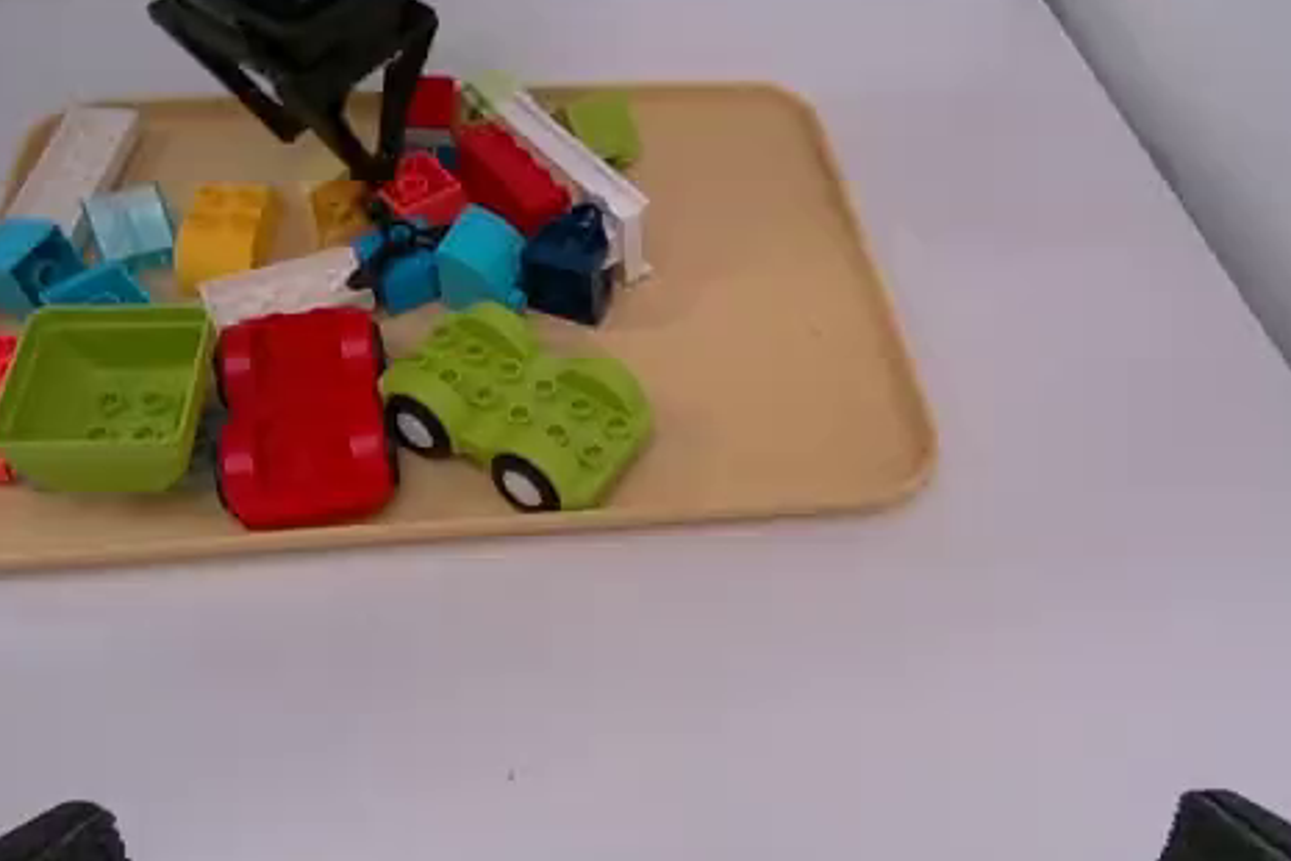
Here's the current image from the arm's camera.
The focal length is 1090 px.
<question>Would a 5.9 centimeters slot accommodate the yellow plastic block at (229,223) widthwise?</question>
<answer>yes</answer>
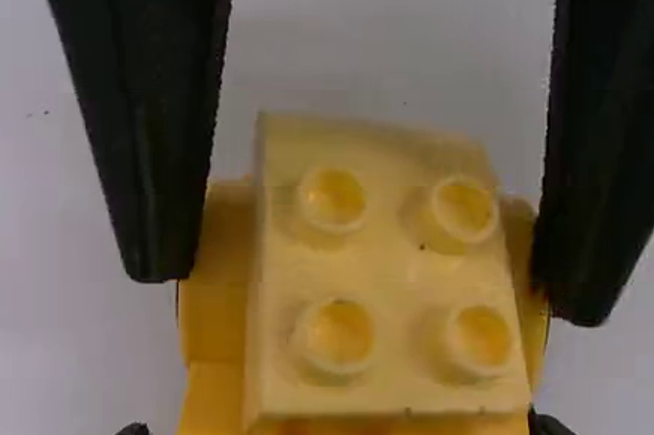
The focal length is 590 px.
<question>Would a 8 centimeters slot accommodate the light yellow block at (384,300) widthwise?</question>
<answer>yes</answer>
